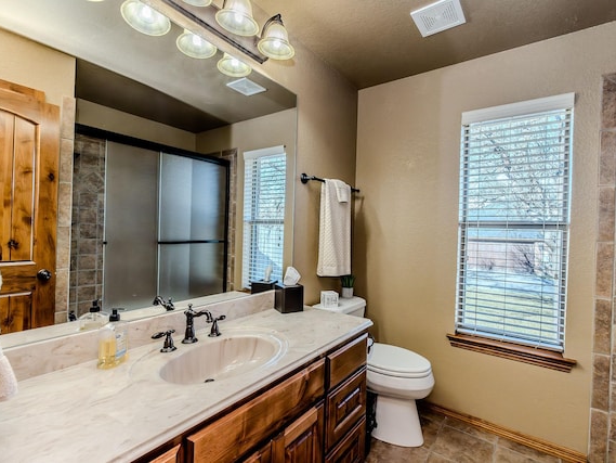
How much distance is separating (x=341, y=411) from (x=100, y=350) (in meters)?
0.98

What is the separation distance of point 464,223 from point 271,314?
1.40 m

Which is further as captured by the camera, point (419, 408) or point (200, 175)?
point (419, 408)

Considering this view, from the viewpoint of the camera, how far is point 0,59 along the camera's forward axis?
953 millimetres

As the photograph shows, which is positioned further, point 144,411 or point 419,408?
point 419,408

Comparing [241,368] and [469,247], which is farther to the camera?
[469,247]

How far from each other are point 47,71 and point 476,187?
86.3 inches

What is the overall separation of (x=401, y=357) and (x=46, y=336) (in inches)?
67.9

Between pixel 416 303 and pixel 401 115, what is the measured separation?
55.0 inches

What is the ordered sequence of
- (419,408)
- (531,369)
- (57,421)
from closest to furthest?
(57,421)
(531,369)
(419,408)

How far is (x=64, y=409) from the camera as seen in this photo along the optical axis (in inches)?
31.7

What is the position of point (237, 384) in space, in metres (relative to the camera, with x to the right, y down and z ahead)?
(-0.20, 0.45, 0.93)

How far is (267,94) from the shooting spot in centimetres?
180

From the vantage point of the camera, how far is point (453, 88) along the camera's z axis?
2.11 m

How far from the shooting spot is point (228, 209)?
1.62 meters

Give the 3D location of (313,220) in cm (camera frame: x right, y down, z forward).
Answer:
(4, -7, 212)

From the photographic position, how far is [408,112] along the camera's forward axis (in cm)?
229

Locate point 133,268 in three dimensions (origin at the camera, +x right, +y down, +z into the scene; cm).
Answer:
(-68, 14, 126)

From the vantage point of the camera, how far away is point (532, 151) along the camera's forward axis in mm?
1825

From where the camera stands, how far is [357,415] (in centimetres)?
153

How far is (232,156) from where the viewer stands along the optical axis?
1.61 metres

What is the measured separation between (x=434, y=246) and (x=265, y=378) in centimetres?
159

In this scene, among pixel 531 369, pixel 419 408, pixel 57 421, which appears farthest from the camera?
pixel 419 408
